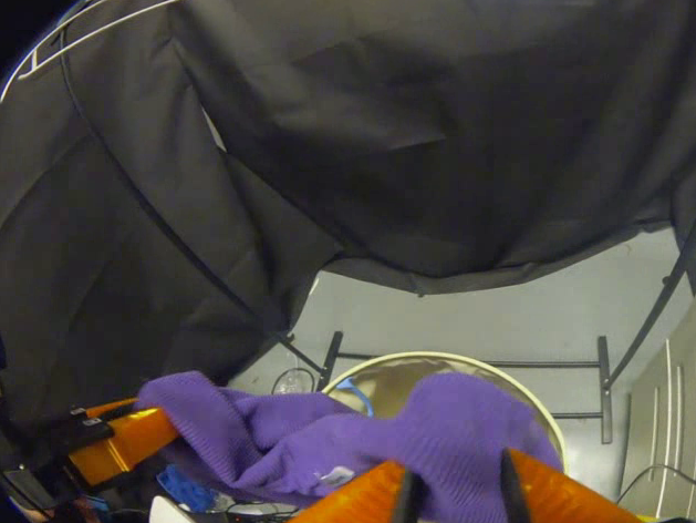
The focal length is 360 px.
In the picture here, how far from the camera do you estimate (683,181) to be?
513 mm

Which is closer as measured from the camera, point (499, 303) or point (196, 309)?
point (499, 303)

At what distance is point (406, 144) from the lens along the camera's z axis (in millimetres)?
713

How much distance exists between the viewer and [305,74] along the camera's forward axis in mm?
704

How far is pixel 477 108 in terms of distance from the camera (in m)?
0.606

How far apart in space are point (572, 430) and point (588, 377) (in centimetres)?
14.2

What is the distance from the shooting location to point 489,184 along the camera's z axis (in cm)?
69.4

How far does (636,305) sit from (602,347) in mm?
157

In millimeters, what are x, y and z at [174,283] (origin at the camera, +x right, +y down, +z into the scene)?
(-479, 50, 882)

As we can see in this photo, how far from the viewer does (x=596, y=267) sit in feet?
2.390

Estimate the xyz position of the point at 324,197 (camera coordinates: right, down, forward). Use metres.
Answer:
(-0.063, -0.177, 0.875)

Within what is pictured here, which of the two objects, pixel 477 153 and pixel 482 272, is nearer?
pixel 477 153

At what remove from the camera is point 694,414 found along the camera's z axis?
20.6cm

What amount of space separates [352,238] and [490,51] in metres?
0.596

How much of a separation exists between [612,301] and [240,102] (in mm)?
1073

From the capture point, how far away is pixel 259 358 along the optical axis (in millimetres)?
1131

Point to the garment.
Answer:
[270,437]

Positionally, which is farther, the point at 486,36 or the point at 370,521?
the point at 486,36

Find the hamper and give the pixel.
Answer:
(436, 361)
